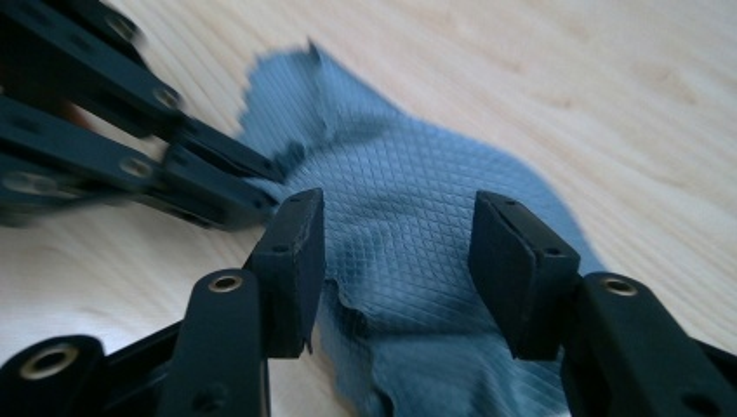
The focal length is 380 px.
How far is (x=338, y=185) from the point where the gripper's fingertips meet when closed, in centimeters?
2.2

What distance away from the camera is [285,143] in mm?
160

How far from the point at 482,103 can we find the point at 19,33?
0.175 meters

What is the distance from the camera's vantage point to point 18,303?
0.414 ft

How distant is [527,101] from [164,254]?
0.601 feet

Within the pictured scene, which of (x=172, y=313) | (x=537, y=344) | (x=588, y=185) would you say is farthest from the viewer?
(x=588, y=185)

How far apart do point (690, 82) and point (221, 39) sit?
10.40 inches

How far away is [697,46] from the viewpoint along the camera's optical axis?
23.5 centimetres

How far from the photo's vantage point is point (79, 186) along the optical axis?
0.094 meters

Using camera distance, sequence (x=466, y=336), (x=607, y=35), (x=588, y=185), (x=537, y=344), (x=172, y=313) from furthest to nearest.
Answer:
(x=607, y=35) > (x=588, y=185) > (x=172, y=313) > (x=466, y=336) > (x=537, y=344)

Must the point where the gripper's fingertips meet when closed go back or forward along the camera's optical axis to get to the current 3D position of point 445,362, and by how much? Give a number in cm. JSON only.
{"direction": "back", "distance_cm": 1.8}

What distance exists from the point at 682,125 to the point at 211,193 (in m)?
0.235

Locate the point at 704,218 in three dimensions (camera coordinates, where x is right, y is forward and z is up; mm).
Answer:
(155, 172, -5)

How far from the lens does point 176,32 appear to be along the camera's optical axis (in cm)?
19.4

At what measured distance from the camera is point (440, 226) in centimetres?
10.3

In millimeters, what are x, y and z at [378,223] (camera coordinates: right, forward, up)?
(3, 107, -4)

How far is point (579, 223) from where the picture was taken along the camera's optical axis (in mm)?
164

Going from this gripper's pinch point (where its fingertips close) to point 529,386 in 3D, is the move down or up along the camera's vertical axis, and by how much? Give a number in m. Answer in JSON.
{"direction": "down", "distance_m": 0.037}

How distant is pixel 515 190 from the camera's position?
119 mm

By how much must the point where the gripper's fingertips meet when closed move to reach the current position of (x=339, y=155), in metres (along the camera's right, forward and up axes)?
(-0.018, 0.007, 0.023)

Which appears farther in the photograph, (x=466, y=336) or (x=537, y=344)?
(x=466, y=336)

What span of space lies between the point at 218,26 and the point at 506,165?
16.8cm

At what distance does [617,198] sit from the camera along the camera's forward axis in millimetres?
173

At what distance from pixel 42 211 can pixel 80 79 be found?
1.64 inches

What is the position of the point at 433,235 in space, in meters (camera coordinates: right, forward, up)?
(0.018, 0.103, -0.007)

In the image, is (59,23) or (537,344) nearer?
(537,344)

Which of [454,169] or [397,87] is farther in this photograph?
[397,87]
